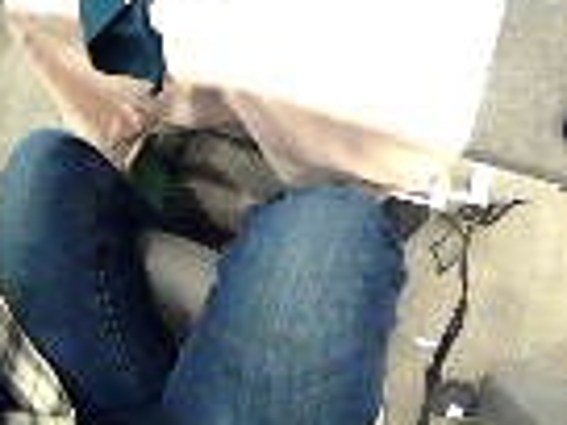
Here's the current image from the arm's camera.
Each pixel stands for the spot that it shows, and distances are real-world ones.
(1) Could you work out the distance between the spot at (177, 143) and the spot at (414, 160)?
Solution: The straight-line distance between the spot at (177, 143) and the spot at (414, 160) is 81.1 centimetres.
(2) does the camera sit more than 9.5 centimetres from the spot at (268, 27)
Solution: yep
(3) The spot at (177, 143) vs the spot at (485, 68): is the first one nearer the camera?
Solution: nope
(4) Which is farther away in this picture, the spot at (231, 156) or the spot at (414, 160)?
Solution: When the spot at (231, 156) and the spot at (414, 160) are compared by camera distance, the farther is the spot at (231, 156).
